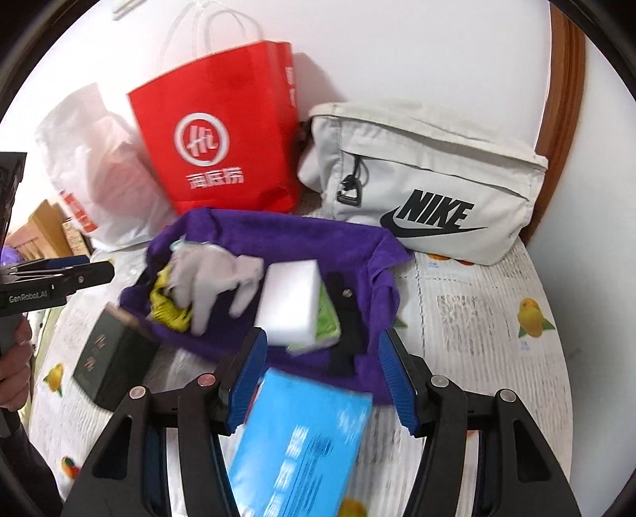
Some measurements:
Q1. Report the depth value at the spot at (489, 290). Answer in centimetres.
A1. 28.2 centimetres from the camera.

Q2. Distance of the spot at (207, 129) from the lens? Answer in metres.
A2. Roughly 0.262 metres.

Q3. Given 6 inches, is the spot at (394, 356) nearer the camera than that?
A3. Yes

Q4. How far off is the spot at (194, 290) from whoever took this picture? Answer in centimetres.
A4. I'd say 24.3 centimetres.

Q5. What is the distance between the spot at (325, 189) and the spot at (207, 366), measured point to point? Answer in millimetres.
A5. My estimate is 272 millimetres.

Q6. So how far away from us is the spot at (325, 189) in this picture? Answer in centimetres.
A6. I'd say 32.6 centimetres.

